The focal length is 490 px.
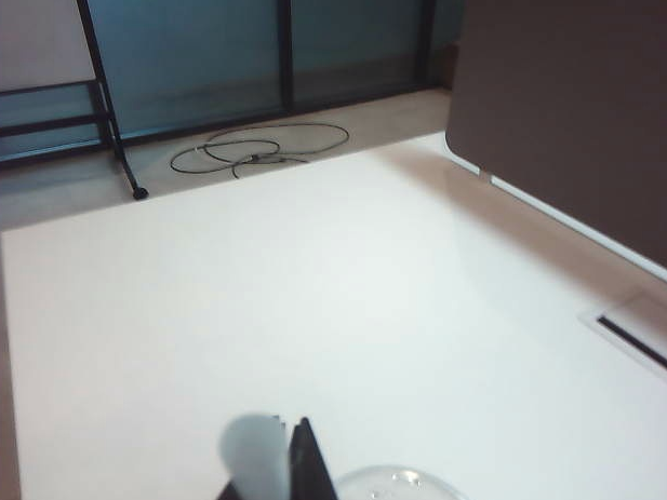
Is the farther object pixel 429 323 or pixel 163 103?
pixel 163 103

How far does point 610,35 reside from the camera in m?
0.57

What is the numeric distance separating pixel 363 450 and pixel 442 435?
7.1 centimetres

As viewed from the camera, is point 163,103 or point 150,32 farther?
point 163,103

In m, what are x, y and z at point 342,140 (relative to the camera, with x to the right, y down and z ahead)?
(0.047, -0.590, 2.651)

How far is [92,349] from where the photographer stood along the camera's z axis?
20.08 inches

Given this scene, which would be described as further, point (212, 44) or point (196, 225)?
point (212, 44)

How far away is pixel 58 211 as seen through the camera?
204.4 centimetres

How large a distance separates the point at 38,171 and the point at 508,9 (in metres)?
2.33

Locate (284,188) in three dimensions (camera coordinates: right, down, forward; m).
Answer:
(-0.079, -0.101, 0.800)

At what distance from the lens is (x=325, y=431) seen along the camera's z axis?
433 millimetres

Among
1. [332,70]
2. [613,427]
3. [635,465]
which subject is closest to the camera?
[635,465]

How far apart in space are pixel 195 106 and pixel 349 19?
102.2 centimetres

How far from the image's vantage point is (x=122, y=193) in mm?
2170

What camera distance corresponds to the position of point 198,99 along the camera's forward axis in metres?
2.63

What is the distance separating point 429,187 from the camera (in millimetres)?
812

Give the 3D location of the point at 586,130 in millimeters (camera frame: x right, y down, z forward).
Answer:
(328, -155, 637)

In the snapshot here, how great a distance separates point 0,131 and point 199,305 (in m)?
2.13

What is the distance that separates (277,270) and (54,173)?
6.999 feet

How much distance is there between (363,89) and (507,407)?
2913 mm

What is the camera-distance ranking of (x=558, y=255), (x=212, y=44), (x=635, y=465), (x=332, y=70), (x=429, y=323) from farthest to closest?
(x=332, y=70) → (x=212, y=44) → (x=558, y=255) → (x=429, y=323) → (x=635, y=465)

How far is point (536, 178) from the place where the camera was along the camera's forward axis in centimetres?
73.3

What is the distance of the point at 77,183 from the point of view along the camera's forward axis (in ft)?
7.35
